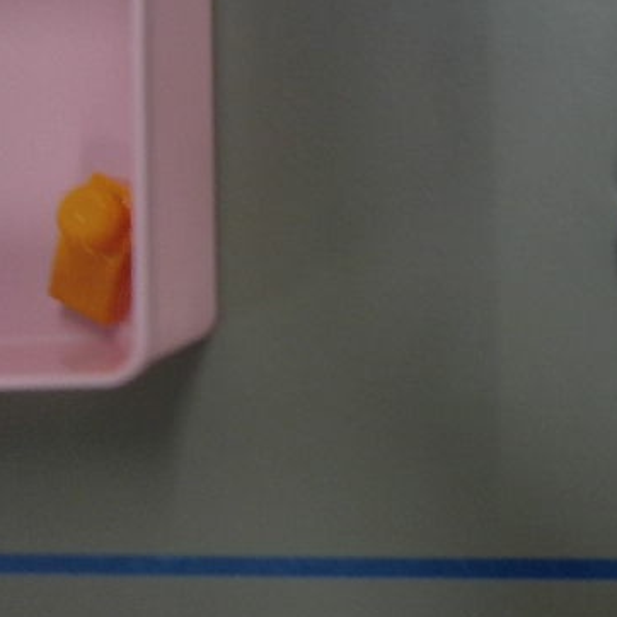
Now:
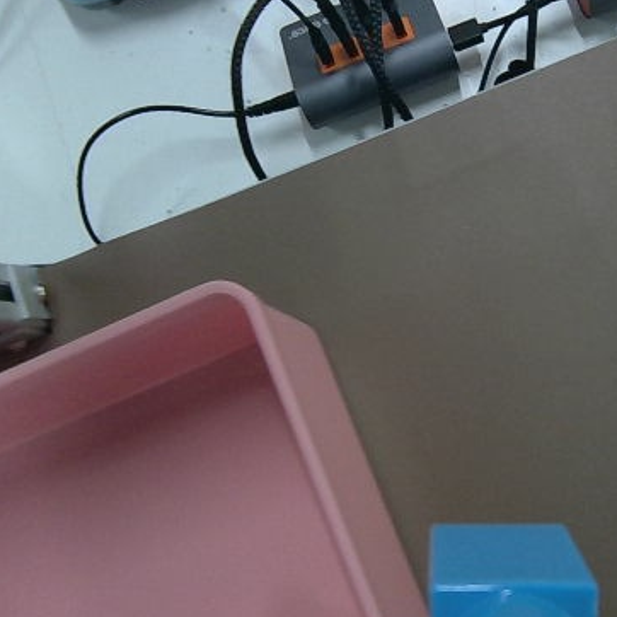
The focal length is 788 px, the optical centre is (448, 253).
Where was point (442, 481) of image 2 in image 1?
[268, 63]
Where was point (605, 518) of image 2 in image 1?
[393, 141]
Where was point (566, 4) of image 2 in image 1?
out of view
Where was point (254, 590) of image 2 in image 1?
[76, 96]
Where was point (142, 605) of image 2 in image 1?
out of view
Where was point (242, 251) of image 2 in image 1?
out of view
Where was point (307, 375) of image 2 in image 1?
out of view
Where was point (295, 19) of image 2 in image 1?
out of view
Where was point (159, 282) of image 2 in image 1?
out of view
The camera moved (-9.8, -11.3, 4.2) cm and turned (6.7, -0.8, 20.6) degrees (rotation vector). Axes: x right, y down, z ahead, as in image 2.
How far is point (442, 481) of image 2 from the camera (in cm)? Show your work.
Match in image 1: (268, 63)
Lens distortion: small
Corrected for the turn = (268, 63) rotated by (-6.7, 0.8, -20.6) degrees = (244, 228)
Shift in y = 228 - 481 = -253 px
Pixels from centre = 228 - 253 = -25 px
Depth = (focal length × move down - pixels from centre × move ahead) / shift = (788 × (-11.3) - (-25) × 4.2) / (-253) = (-8904.4 - (-105)) / (-253) = -8799.4 / (-253) = 34.8 cm
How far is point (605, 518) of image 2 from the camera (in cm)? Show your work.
Match in image 1: (393, 141)
Lens distortion: small
Corrected for the turn = (393, 141) rotated by (-6.7, 0.8, -20.6) degrees = (385, 256)
Shift in y = 256 - 518 = -262 px
Pixels from centre = 256 - 253 = 3 px
Depth = (focal length × move down - pixels from centre × move ahead) / shift = (788 × (-11.3) - 3 × 4.2) / (-262) = (-8904.4 - 12.6) / (-262) = -8917 / (-262) = 34.0 cm
